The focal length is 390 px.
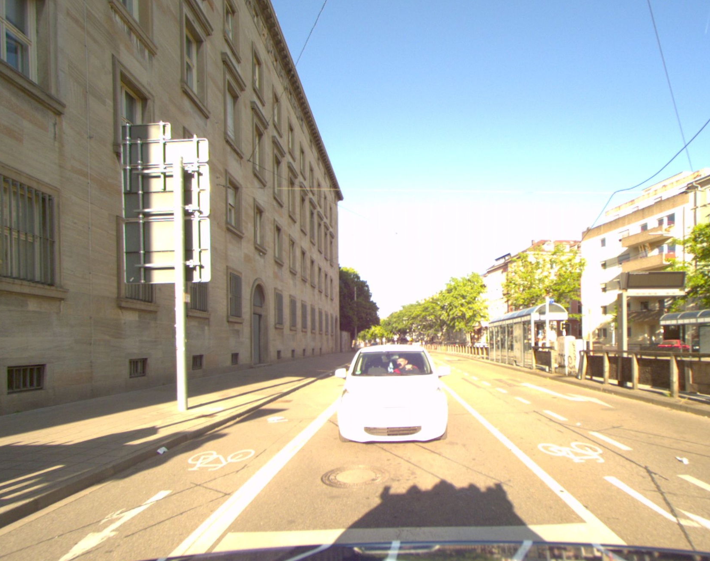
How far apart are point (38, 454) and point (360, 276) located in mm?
65903

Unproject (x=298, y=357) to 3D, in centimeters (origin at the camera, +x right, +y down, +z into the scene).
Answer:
(-401, 576, 2896)

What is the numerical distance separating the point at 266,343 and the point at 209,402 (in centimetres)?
1250

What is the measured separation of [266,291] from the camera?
2280 cm

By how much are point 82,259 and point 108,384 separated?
3135 mm

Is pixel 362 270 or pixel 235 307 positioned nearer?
pixel 235 307

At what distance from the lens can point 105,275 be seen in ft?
35.6

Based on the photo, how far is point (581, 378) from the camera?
12.2 meters

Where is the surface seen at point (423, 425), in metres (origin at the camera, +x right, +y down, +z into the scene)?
(0.99, 2.06, 5.26)

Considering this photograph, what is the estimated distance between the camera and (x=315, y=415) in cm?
884

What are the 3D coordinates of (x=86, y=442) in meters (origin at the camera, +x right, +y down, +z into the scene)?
(-4.22, 2.59, 6.33)

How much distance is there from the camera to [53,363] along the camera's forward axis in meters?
9.02

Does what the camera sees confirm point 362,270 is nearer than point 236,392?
No

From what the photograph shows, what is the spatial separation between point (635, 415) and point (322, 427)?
20.9 ft

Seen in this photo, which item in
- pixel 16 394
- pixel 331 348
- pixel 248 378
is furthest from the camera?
pixel 331 348

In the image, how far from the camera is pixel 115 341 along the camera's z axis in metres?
10.9

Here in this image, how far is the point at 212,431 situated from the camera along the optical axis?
23.7 ft

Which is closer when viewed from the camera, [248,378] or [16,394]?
[16,394]

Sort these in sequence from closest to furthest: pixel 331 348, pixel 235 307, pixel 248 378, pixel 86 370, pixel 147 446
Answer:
pixel 147 446 → pixel 86 370 → pixel 248 378 → pixel 235 307 → pixel 331 348

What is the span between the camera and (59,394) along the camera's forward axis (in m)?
9.02

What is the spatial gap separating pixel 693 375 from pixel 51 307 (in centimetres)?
1372

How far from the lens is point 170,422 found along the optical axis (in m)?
7.72

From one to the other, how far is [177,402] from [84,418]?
2359 mm
